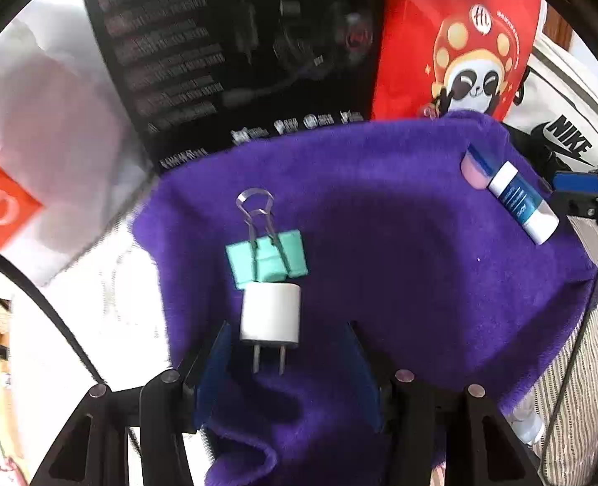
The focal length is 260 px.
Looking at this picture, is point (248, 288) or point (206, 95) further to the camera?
point (206, 95)

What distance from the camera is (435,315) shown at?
0.135 meters

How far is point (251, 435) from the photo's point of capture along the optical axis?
0.083 meters

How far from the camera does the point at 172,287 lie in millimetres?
113

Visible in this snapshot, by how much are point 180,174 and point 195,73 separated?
0.076m

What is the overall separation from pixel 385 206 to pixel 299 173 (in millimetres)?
66

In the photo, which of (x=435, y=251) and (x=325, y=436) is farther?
(x=435, y=251)

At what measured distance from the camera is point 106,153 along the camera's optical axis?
14.5 cm

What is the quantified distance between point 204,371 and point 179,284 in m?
0.054

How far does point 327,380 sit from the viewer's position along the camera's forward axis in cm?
11.8

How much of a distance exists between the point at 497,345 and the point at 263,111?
244 mm

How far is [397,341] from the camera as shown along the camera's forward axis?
12.8 centimetres

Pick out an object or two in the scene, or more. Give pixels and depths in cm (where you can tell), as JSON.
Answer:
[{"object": "white charger plug", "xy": [271, 318], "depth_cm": 11.1}, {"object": "black headset box", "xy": [229, 56], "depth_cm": 13.7}, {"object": "purple towel", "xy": [374, 243], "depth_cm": 16.0}, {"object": "teal binder clip", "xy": [268, 260], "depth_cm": 13.9}, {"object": "white plastic bag", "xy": [41, 97]}]

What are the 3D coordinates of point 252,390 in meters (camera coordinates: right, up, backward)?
(-0.023, -0.074, -0.112)

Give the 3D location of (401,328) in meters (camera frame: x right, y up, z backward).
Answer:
(0.059, -0.047, -0.132)

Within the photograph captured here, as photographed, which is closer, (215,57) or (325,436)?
(325,436)

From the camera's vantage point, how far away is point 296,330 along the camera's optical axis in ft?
0.363

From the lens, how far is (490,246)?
0.160m
